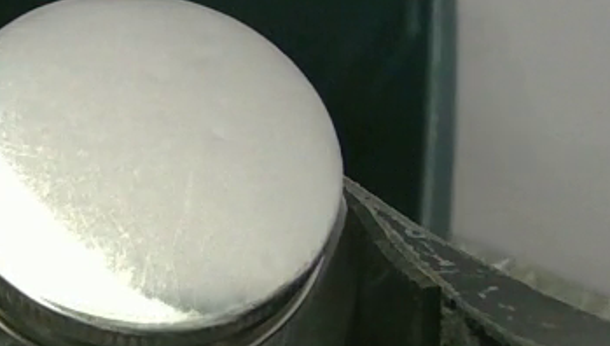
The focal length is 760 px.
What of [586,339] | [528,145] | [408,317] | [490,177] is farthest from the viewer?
[490,177]

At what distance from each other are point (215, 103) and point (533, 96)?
1.482 ft

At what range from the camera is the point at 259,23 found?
0.370 meters

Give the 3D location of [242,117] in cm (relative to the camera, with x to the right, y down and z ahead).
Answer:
(-0.9, -0.8, 10.5)

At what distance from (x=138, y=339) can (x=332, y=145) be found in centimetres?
3.8

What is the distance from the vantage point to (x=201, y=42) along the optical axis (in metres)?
0.110

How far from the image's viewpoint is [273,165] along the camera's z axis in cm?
10.2

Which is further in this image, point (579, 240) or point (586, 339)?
point (579, 240)

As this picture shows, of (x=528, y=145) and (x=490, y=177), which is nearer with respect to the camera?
(x=528, y=145)

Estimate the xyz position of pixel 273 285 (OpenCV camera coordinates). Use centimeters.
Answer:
(-0.4, 1.3, 9.4)

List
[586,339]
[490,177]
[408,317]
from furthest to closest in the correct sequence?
[490,177] > [408,317] > [586,339]

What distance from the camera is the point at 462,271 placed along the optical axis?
0.100 metres

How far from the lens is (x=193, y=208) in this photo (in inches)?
3.75

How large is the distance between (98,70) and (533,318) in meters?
0.061

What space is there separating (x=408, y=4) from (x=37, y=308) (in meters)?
0.267

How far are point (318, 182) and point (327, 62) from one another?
28.3 cm

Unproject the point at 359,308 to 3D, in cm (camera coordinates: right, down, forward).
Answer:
(0.7, 2.0, 11.9)

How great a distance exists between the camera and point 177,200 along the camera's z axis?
9.5 centimetres

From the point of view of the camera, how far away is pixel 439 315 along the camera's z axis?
0.292 feet

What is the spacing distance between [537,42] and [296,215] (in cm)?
42.0

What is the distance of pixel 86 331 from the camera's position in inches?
3.39

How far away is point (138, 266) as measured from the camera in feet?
0.293
